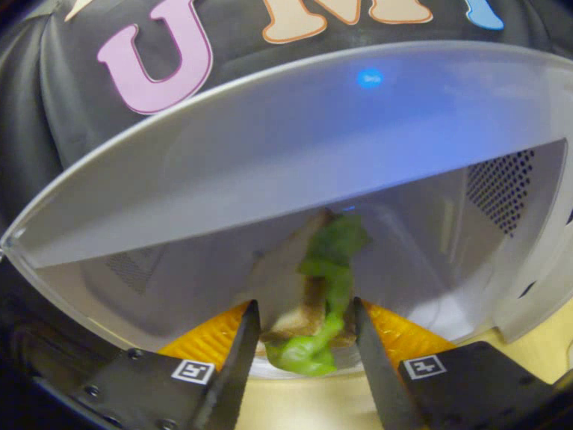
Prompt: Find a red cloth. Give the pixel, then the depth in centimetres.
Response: Not visible

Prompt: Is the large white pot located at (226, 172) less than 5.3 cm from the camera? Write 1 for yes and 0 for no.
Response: No large white pot in this image

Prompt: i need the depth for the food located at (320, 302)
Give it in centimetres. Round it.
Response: 12 cm

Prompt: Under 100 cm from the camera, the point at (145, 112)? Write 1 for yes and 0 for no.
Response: 1

